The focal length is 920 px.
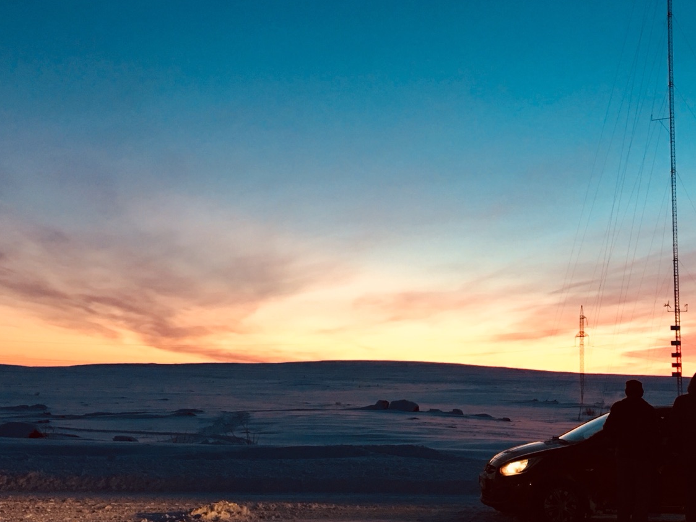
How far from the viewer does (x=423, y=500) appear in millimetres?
15330

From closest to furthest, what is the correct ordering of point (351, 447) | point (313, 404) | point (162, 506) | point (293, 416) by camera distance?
point (162, 506) < point (351, 447) < point (293, 416) < point (313, 404)

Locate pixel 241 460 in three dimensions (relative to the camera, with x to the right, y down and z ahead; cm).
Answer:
(-230, 439, 2099)

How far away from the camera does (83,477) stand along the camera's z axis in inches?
722

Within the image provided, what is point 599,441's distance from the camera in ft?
39.2

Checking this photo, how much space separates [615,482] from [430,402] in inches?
2421

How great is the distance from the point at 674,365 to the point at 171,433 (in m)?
18.6

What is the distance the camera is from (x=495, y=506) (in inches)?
481

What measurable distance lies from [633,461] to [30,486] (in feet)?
37.5

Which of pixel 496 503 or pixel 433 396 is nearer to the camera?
pixel 496 503

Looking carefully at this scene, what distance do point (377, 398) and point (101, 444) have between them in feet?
166

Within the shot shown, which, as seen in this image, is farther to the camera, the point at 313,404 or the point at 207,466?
the point at 313,404

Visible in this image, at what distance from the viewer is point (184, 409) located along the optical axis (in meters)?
51.6

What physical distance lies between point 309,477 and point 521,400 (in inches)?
2337

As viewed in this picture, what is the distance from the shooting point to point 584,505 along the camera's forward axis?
1176 cm

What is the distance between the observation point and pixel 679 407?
11.1m

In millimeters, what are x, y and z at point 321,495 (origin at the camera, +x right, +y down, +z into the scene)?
(-439, 4097, 16568)

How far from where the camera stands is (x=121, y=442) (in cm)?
2634

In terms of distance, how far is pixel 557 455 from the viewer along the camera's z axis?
1195 centimetres

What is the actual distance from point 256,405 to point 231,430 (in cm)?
2362

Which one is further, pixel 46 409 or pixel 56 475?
pixel 46 409

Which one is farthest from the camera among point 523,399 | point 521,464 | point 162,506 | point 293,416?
point 523,399

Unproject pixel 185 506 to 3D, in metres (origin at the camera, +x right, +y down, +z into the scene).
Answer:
(-2.40, 3.67, 14.39)
